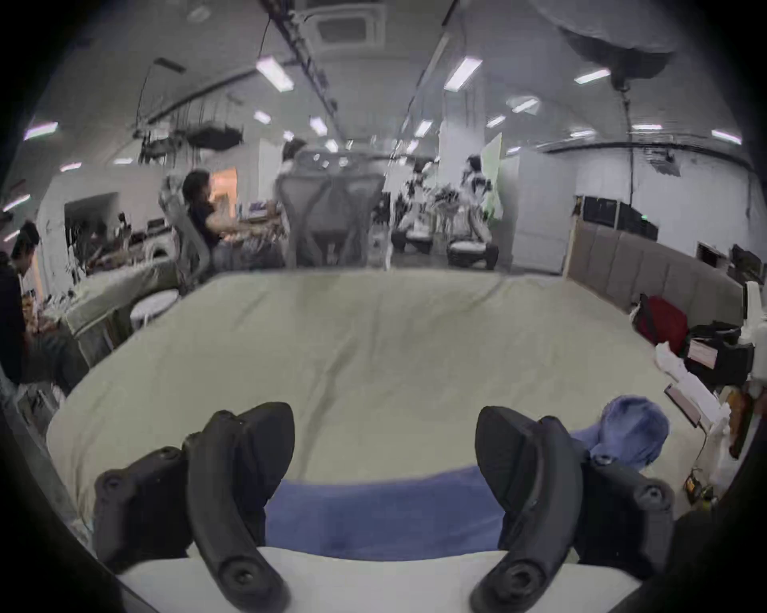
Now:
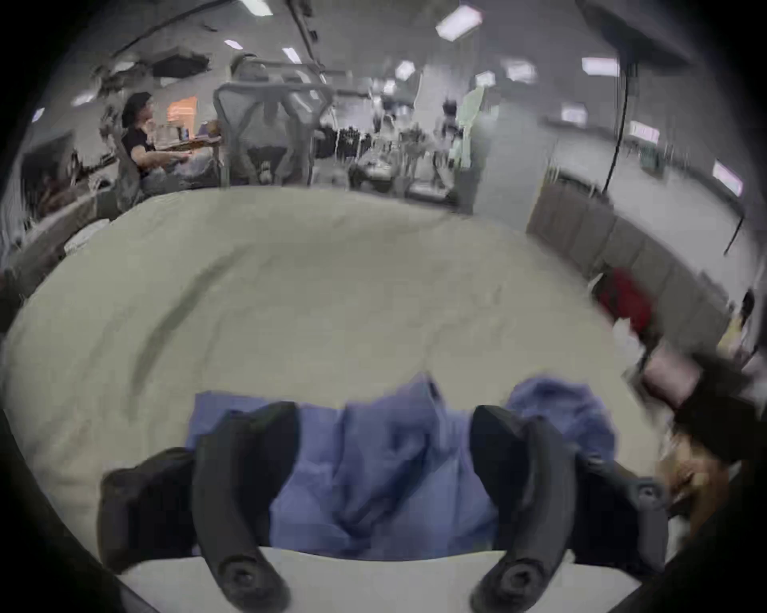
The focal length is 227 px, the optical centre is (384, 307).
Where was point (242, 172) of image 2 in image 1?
[308, 254]
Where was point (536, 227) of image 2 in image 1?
[574, 270]
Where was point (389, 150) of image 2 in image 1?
[424, 210]
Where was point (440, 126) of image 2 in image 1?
[469, 181]
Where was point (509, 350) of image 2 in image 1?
[568, 399]
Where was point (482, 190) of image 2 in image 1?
[518, 237]
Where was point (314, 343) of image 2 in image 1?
[438, 416]
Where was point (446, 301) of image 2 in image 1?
[517, 369]
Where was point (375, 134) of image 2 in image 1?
[410, 197]
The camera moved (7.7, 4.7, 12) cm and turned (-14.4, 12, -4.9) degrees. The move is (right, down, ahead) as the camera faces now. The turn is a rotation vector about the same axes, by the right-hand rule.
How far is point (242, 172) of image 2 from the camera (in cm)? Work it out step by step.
Same point in image 1: (308, 254)
Lens distortion: too large to triangulate
Depth by eye ≈ 79.4 cm
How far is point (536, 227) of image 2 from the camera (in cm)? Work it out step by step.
Same point in image 1: (574, 270)
Lens distortion: too large to triangulate
Depth by eye ≈ 98.3 cm
